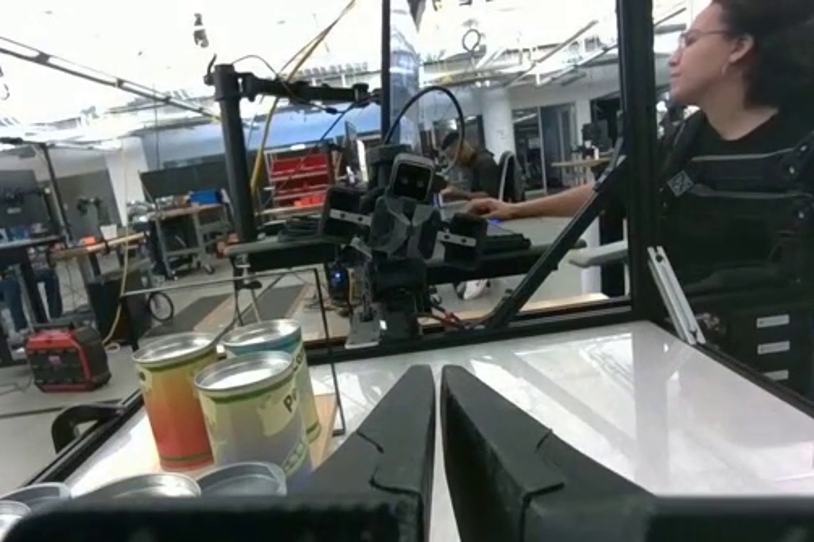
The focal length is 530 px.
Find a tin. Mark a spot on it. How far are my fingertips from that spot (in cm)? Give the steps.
Where the fingertips would meet: at (438, 387), depth ≈ 11.0 cm
Tin: at (246, 385), depth ≈ 34.5 cm
Ahead = object depth - fingertip depth = 34.5 - 11.0 = 23.5 cm
Right of the fingertips ≈ -10.4 cm
Down from the fingertips ≈ 4.0 cm
Straight-line distance = sqrt(ahead^2 + right^2 + down^2) = sqrt(23.5^2 + (-10.4)^2 + 4.0^2) = 26.0 cm
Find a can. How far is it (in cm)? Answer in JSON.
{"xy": [178, 355], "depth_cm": 42.1}
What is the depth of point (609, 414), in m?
0.510
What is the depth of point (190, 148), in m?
4.752
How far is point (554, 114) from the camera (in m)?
4.342
